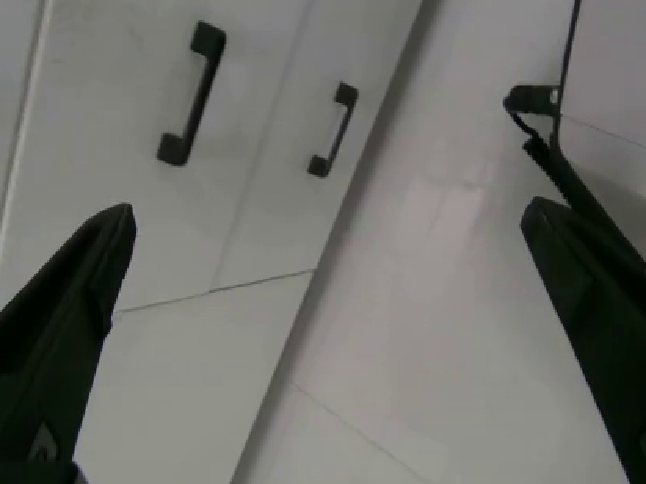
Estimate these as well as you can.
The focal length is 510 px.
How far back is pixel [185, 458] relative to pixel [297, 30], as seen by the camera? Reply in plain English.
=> Roughly 154 millimetres.
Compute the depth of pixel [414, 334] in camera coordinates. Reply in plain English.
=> It's 738 millimetres away.
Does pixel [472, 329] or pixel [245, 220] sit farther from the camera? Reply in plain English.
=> That's pixel [472, 329].
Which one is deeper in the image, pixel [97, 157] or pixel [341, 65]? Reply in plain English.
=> The farther one is pixel [341, 65].
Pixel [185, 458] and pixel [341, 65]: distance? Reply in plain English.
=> I get 454 millimetres.
